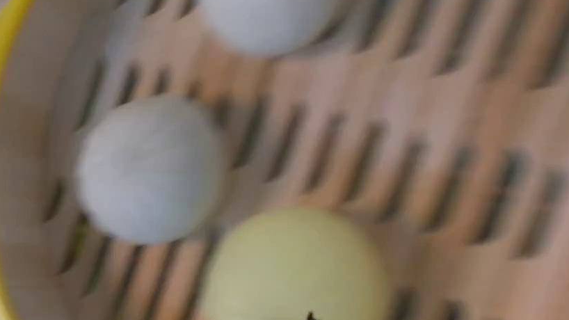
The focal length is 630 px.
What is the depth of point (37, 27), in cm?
22.8
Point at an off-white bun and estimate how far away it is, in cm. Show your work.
Pixel: (151, 158)
Edge pixels: (77, 179), (224, 162)
Size in the image = √((224 - 77)² + (179 - 162)²) = 148 px
Real size ≈ 4.9 cm
Distance = focal length × real size / size in the image = 630 × 4.9 / 148 = 20.9 cm
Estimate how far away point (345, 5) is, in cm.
22.2
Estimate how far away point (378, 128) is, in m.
0.214
